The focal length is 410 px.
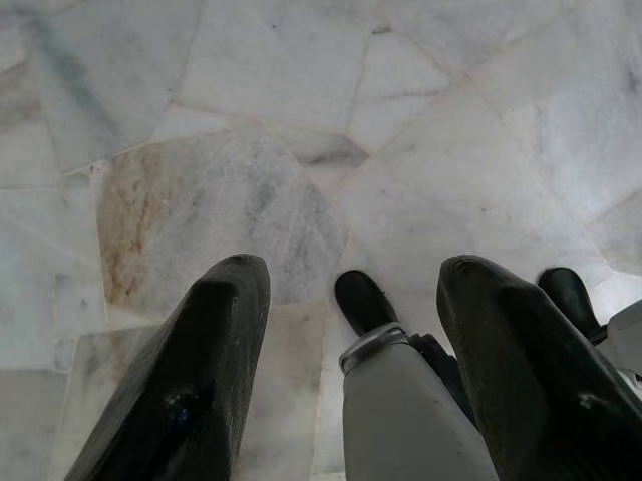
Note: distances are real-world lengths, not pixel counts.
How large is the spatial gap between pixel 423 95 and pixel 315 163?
0.225 meters

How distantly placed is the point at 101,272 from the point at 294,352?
0.378 metres

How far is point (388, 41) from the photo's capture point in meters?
0.732

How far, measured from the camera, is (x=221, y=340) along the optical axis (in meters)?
0.062

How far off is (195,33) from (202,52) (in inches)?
1.72

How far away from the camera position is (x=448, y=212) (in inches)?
27.02

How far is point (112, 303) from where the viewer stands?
0.723 m

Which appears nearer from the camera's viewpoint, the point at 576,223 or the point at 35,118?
the point at 576,223

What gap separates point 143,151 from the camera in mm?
748

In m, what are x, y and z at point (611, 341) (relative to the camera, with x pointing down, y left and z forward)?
(0.109, -0.302, 0.431)

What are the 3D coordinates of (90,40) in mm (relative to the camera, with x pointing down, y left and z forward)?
(-392, 468, 800)

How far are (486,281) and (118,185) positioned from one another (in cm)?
78.8

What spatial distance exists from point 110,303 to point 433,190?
1.974 feet

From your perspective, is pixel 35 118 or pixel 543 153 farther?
pixel 35 118

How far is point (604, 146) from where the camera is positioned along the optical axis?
68.3cm

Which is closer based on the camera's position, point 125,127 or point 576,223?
point 576,223

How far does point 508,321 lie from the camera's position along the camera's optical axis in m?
0.071

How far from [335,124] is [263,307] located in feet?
2.186

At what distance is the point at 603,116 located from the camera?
27.15 inches

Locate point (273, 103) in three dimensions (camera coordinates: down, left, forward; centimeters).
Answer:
(-24.4, 9.6, 73.5)

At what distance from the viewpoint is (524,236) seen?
67.3cm
